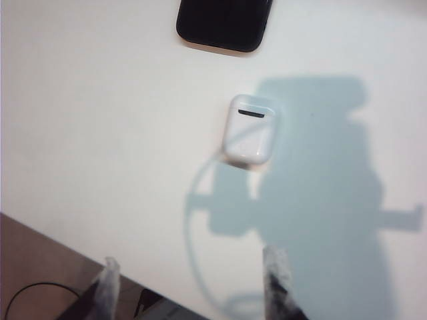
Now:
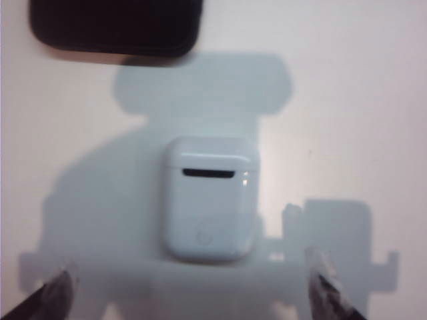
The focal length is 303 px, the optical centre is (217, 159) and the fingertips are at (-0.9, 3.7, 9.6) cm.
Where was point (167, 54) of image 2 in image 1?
[244, 50]
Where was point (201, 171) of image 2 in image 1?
[247, 112]
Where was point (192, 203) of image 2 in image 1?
[240, 128]
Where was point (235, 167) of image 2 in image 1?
[265, 112]
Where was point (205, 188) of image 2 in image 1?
[248, 121]
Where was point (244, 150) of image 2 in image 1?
[272, 106]
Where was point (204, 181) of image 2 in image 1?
[248, 118]
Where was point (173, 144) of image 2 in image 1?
[237, 97]
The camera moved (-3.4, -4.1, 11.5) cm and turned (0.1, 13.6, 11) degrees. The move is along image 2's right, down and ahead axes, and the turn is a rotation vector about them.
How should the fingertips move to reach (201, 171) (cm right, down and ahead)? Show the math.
In image 1: (247, 112)
Lens distortion: small
Without the rotation = (247, 112) rotated by (-0.1, -13.6, -11) degrees = (166, 114)
Shift in y = 114 - 171 = -57 px
Pixels from centre = 114 - 159 = -45 px
Depth = (focal length * move down - pixels from centre * move ahead) / shift = (303 * (-4.1) - (-45) * 11.5) / (-57) = (-1242.3 - (-517.5)) / (-57) = -724.8 / (-57) = 12.7 cm
Right of the camera = (x - centre x) * depth / focal length = (201 - 217) * 12.7 / 303 = -0.7 cm
Down from the camera = (y - centre y) * depth / focal length = (171 - 159) * 12.7 / 303 = 0.5 cm
From the fingertips = (right, down, depth) - fingertips = (-0.7, 0.5, 12.7) - (-0.9, 3.7, 9.6) = (0.2, -3.2, 3.1) cm
Between the fingers? no
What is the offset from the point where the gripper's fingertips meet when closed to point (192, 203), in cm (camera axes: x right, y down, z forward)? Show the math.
In image 1: (240, 128)
Lens distortion: small
Without the rotation = (240, 128) rotated by (-0.1, -13.6, -11) degrees = (162, 131)
Shift in y = 131 - 203 = -72 px
Pixels from centre = 131 - 159 = -28 px
Depth = (focal length * move down - pixels from centre * move ahead) / shift = (303 * (-4.1) - (-28) * 11.5) / (-72) = (-1242.3 - (-322)) / (-72) = -920.3 / (-72) = 12.8 cm
Right of the camera = (x - centre x) * depth / focal length = (192 - 217) * 12.8 / 303 = -1.1 cm
Down from the camera = (y - centre y) * depth / focal length = (203 - 159) * 12.8 / 303 = 1.9 cm
From the fingertips = (right, down, depth) - fingertips = (-1.1, 1.9, 12.8) - (-0.9, 3.7, 9.6) = (-0.2, -1.8, 3.2) cm
Between the fingers? no
